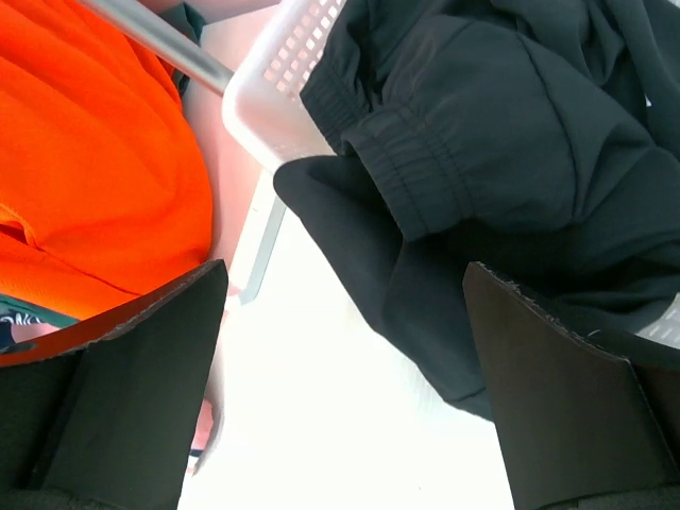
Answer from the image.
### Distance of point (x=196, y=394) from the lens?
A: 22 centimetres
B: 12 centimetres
B: 12 centimetres

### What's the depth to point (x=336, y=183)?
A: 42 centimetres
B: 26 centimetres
B: 26 centimetres

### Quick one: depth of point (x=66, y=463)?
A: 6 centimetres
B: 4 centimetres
A: 6 centimetres

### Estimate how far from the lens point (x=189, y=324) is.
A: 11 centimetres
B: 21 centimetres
A: 11 centimetres

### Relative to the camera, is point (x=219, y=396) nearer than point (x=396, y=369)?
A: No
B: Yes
A: No

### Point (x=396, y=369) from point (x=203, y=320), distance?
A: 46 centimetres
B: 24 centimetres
B: 24 centimetres

